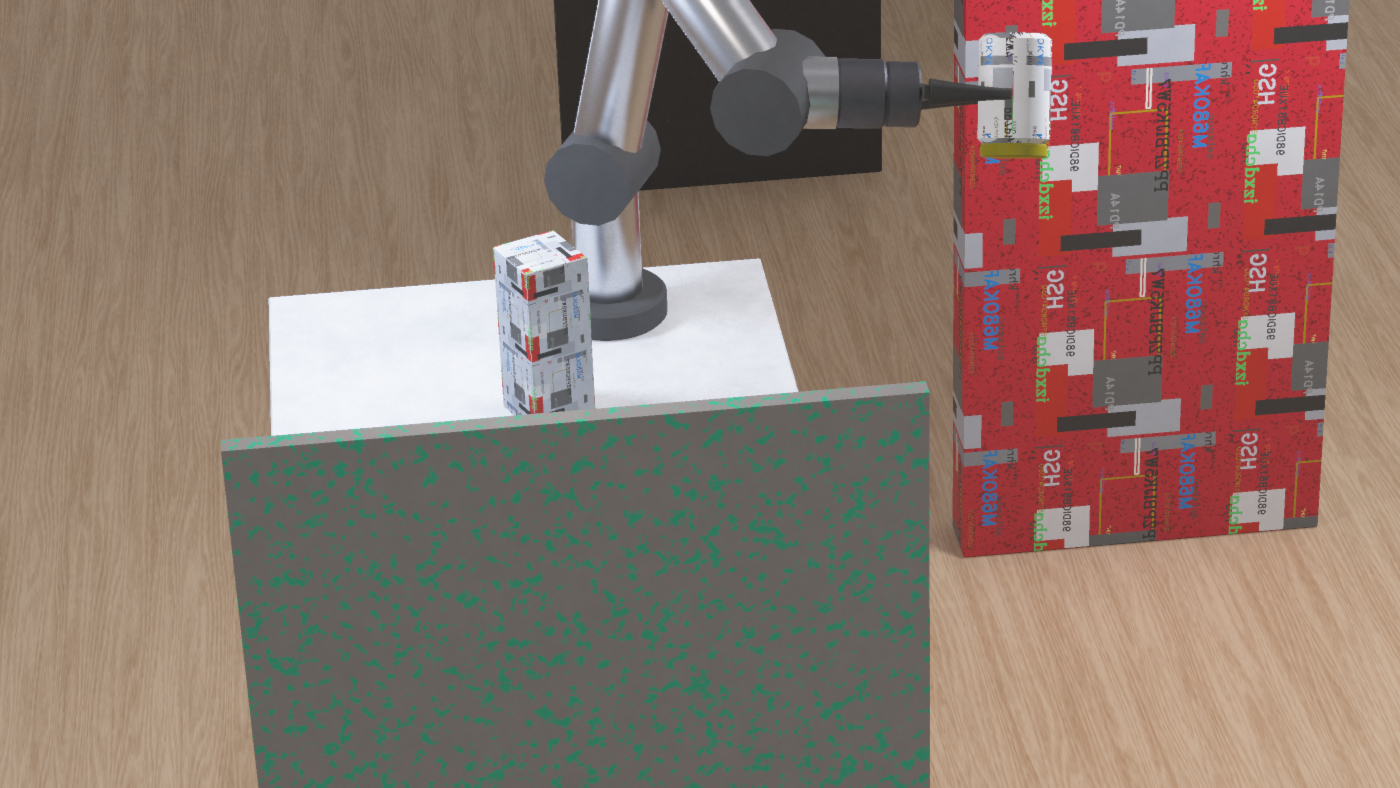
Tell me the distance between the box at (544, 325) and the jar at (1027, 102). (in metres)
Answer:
0.57m
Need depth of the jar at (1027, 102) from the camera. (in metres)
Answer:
3.82m
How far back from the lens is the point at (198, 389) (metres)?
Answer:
5.68m
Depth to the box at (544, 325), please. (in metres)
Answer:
3.85m
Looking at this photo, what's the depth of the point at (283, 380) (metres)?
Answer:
4.03m
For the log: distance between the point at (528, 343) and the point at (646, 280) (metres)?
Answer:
0.33m
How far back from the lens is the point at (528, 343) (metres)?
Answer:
3.85m
